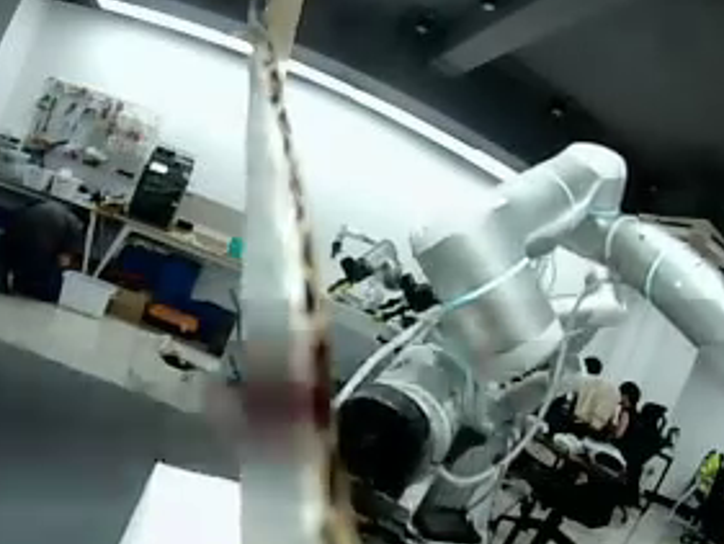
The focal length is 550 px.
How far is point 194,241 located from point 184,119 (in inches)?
48.04

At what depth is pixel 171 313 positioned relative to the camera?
4.08 meters

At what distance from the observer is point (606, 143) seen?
197.08 inches

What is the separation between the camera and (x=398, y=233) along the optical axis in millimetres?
5097

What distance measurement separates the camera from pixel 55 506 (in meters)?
0.33

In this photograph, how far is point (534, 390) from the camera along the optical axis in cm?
183.6

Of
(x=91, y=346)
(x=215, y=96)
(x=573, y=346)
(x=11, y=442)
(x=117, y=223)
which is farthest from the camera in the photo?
(x=215, y=96)

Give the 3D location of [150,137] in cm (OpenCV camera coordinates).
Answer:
(-181.6, -125.4, 451.2)

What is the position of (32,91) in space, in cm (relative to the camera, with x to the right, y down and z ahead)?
(-291.3, -182.5, 420.3)

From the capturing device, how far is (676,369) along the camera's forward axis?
18.385ft

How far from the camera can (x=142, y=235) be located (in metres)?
4.16

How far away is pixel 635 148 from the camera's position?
4.74m

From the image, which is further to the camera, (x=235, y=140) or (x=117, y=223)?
(x=235, y=140)

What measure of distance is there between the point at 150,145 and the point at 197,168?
18.69 inches

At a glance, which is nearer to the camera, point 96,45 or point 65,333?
point 65,333

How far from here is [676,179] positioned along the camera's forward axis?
487.9 centimetres

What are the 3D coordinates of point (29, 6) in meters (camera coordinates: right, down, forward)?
(-2.720, -2.524, 3.765)

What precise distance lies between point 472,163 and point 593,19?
225.0cm

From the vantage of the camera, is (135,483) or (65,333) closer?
(135,483)

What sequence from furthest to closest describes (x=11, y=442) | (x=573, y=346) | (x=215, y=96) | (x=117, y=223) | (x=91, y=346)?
1. (x=215, y=96)
2. (x=117, y=223)
3. (x=91, y=346)
4. (x=573, y=346)
5. (x=11, y=442)

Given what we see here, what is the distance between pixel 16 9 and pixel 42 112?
1.06m

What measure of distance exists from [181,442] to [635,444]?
318.1cm

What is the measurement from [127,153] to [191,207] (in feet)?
2.56
